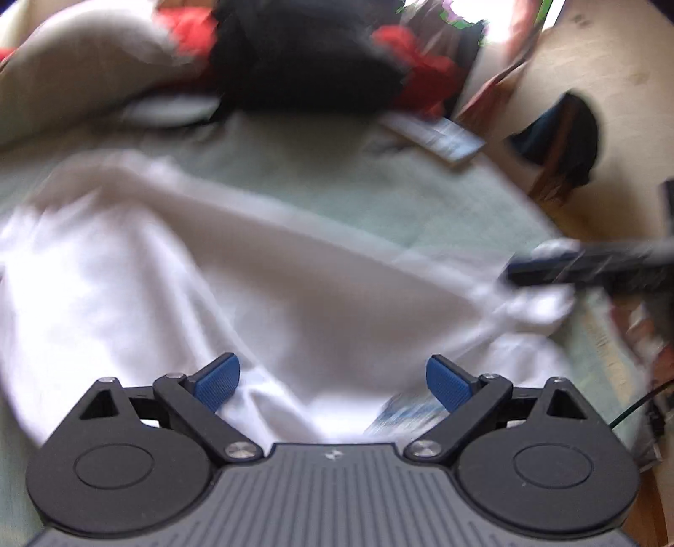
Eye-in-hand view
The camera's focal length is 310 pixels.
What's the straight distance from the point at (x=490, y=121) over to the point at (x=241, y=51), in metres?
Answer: 1.81 metres.
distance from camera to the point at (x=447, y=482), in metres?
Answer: 0.05 metres.
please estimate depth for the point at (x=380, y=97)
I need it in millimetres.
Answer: 524 millimetres.
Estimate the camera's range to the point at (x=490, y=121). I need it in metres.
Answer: 1.61 metres.
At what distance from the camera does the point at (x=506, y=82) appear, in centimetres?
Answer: 139 centimetres.
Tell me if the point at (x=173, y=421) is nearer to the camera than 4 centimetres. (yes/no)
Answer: No.
